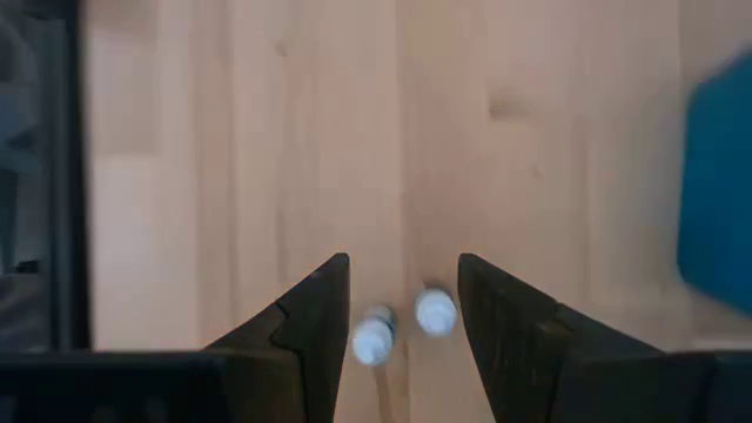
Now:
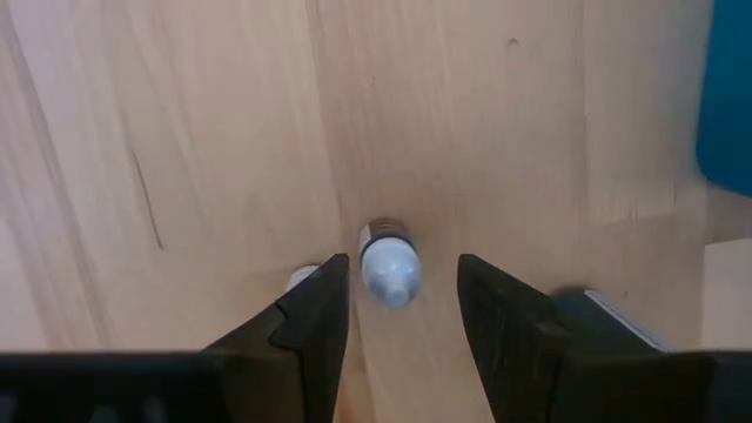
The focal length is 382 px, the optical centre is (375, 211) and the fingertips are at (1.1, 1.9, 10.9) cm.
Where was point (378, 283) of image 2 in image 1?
[425, 320]
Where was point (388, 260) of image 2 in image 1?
[434, 304]
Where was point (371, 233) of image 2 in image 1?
[426, 286]
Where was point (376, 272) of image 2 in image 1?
[425, 312]
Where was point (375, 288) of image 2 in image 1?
[422, 323]
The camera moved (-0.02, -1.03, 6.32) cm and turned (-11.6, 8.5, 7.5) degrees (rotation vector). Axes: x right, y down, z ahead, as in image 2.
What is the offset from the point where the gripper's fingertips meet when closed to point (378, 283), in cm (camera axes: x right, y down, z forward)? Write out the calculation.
Same point in image 1: (425, 320)
Lens distortion: small
With the camera's turn undone = (425, 320) rotated by (11.6, -8.5, -7.5) degrees = (376, 236)
Parallax in y = 236 − 283 = -47 px
Pixels from centre = 236 − 211 = 25 px
Depth = (focal length × move down − pixels from centre × move ahead) ÷ parallax = (382 × (-1.03) − 25 × 6.32) ÷ (-47) = (-393.46 − 158) ÷ (-47) = -551.46 ÷ (-47) = 11.7 cm
Right of the camera = (x − centre x) × depth ÷ focal length = (378 − 375) × 11.7 ÷ 382 = 0.1 cm
Down from the camera = (y − centre y) × depth ÷ focal length = (283 − 211) × 11.7 ÷ 382 = 2.2 cm
From the fingertips = (right, down, depth) − fingertips = (0.1, 2.2, 11.7) − (1.1, 1.9, 10.9) = (-1.0, 0.3, 0.8) cm
Between the fingers? maybe
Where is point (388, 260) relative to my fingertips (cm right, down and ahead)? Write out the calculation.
Same point in image 1: (434, 304)
Lens distortion: small
With the camera's turn undone = (434, 304) rotated by (11.6, -8.5, -7.5) degrees = (382, 220)
Parallax in y = 220 − 260 = -40 px
Pixels from centre = 220 − 211 = 9 px
Depth = (focal length × move down − pixels from centre × move ahead) ÷ parallax = (382 × (-1.03) − 9 × 6.32) ÷ (-40) = (-393.46 − 56.88) ÷ (-40) = -450.34 ÷ (-40) = 11.3 cm
Right of the camera = (x − centre x) × depth ÷ focal length = (388 − 375) × 11.3 ÷ 382 = 0.4 cm
Down from the camera = (y − centre y) × depth ÷ focal length = (260 − 211) × 11.3 ÷ 382 = 1.4 cm
From the fingertips = (right, down, depth) − fingertips = (0.4, 1.4, 11.3) − (1.1, 1.9, 10.9) = (-0.7, -0.5, 0.4) cm
Between the fingers? yes
